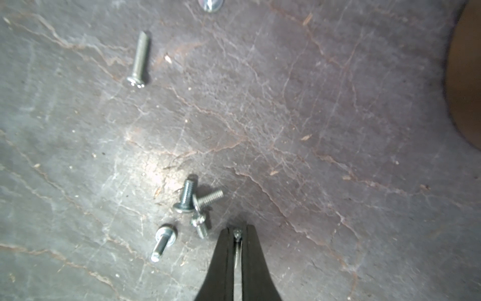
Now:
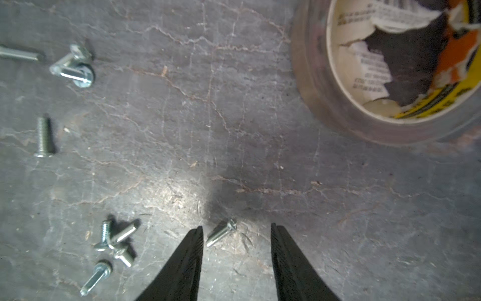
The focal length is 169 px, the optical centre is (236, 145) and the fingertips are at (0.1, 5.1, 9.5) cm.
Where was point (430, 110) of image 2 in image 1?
out of view
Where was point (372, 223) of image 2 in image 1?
[463, 239]
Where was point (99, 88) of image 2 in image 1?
[224, 18]
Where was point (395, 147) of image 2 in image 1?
out of view
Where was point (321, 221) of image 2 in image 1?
[416, 227]
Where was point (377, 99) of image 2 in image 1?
out of view
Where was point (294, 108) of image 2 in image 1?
[432, 102]
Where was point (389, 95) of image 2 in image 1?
out of view
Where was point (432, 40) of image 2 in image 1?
out of view
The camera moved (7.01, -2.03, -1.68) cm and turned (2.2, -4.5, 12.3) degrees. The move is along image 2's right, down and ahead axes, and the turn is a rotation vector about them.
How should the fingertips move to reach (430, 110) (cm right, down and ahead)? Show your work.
In image 1: out of view, so can't triangulate
Depth: about 8.6 cm
Right of the camera = (x - centre x) * depth / focal length = (430 - 236) * 8.6 / 169 = 9.9 cm
Down from the camera = (y - centre y) * depth / focal length = (110 - 145) * 8.6 / 169 = -1.8 cm
Offset = (right, down, depth) - fingertips = (9.9, -1.8, 8.6) - (0.1, 5.1, 9.5) = (9.8, -6.9, -0.9) cm
Is that point where the fingertips would close? no
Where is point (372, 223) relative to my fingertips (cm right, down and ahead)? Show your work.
In image 1: (463, 239)
Lens distortion: small
Corrected for the turn = (463, 239) rotated by (-2.2, 4.5, -12.3) degrees = (528, 200)
Shift in x = 528 - 372 = 156 px
Pixels from centre = 528 - 236 = 292 px
Depth = (focal length * move right - pixels from centre * move ahead) / shift = (169 * 7.01 - 292 * (-1.68)) / 156 = (1184.69 - (-490.56)) / 156 = 1675.25 / 156 = 10.7 cm
Right of the camera: about 8.6 cm
Down from the camera: about 4.6 cm
Offset = (right, down, depth) - fingertips = (8.6, 4.6, 10.7) - (0.1, 5.1, 9.5) = (8.5, -0.5, 1.2) cm
Is that point where the fingertips would close? no
